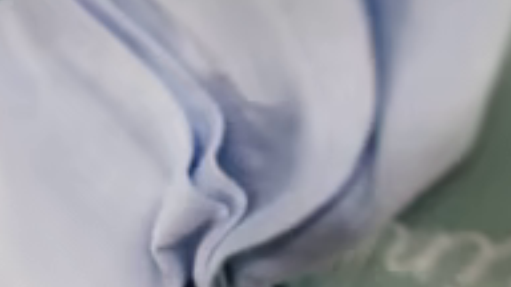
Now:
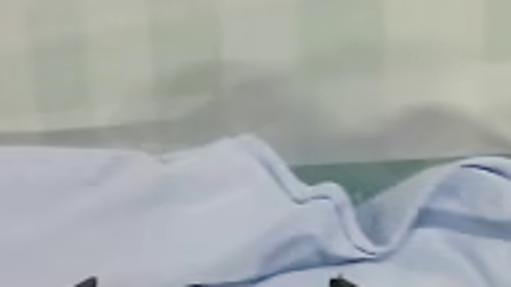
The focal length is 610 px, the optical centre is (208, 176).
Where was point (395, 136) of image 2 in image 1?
out of view
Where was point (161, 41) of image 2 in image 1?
out of view
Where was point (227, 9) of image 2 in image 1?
out of view
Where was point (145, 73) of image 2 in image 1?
out of view
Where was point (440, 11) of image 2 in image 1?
out of view
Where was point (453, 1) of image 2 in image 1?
out of view
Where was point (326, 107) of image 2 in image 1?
out of view
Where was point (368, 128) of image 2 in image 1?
out of view
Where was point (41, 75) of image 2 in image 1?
out of view
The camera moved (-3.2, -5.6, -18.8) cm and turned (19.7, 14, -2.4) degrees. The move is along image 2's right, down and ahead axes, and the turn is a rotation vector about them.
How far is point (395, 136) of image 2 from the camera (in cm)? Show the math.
Same point in image 1: out of view, so can't triangulate
Estimated depth ≈ 28.3 cm
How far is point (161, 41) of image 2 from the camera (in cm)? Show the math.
Same point in image 1: out of view, so can't triangulate
Estimated depth ≈ 31.9 cm
